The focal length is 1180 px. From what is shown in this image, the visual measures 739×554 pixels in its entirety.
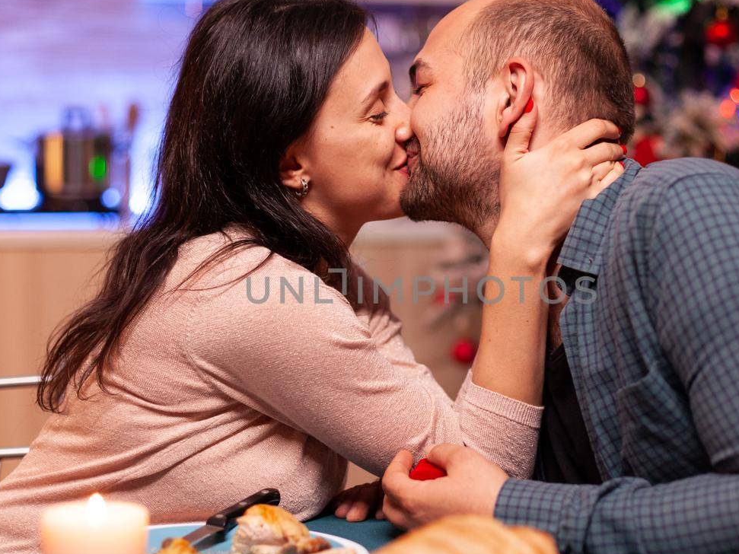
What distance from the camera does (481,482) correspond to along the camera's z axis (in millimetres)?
1147

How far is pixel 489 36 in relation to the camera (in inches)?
64.3

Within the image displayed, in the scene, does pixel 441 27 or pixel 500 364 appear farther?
pixel 441 27

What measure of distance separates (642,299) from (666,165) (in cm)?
16

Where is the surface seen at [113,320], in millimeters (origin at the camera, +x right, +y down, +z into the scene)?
(-320, 55, 1484)

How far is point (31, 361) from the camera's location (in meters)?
3.14

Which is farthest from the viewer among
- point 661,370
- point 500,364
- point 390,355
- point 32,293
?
point 32,293

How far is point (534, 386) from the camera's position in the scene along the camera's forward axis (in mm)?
1424

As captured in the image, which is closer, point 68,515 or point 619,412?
point 68,515

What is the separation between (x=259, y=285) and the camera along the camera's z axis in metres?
1.43

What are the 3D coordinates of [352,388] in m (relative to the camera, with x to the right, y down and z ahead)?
(-0.02, 0.13, 1.40)

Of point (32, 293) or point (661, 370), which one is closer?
point (661, 370)

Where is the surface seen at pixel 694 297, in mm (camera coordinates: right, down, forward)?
(297, 19, 1063)

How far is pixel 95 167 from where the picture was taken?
3591 mm

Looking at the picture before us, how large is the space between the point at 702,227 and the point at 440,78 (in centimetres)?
66

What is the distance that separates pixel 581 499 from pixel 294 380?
0.42 m

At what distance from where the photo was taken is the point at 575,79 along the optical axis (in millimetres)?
1587

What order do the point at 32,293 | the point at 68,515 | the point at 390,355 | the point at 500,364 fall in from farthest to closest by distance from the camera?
the point at 32,293
the point at 390,355
the point at 500,364
the point at 68,515

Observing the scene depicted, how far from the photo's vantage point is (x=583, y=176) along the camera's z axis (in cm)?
149

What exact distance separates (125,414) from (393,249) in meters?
2.01

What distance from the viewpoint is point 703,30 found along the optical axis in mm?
3249

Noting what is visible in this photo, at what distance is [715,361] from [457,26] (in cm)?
78

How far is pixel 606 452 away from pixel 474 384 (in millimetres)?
218
